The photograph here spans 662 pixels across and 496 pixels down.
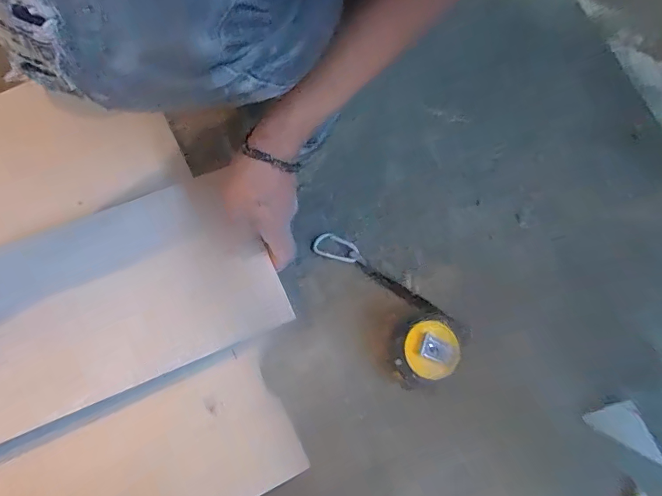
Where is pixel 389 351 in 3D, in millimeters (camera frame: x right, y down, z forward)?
(61, 112, 448)

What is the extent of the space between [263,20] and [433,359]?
328 millimetres

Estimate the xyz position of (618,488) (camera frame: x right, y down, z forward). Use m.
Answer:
(0.266, 0.225, 0.412)

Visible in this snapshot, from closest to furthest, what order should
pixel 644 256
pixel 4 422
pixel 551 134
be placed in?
pixel 4 422, pixel 644 256, pixel 551 134

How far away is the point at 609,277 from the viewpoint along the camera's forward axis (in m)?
0.480

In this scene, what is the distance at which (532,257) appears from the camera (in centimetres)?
48.7

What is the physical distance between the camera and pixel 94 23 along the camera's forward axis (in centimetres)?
13.8

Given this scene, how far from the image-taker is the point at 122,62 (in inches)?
5.99

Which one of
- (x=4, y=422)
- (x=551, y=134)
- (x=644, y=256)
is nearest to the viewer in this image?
(x=4, y=422)

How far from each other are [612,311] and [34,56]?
21.24 inches

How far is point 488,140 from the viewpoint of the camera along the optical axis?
54.4cm

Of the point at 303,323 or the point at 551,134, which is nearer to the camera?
the point at 303,323

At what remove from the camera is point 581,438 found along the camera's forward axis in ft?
1.384

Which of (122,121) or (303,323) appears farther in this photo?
(122,121)

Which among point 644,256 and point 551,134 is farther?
point 551,134

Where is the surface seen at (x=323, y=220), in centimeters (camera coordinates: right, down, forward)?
(-1.1, -3.4, 50.1)

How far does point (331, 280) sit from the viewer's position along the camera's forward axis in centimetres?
47.2

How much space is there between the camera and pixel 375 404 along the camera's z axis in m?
0.426

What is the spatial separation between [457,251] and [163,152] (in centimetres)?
38.1

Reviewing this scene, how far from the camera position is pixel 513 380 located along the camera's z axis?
0.432m

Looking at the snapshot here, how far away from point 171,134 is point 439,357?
1.342 feet

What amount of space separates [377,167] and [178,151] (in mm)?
253
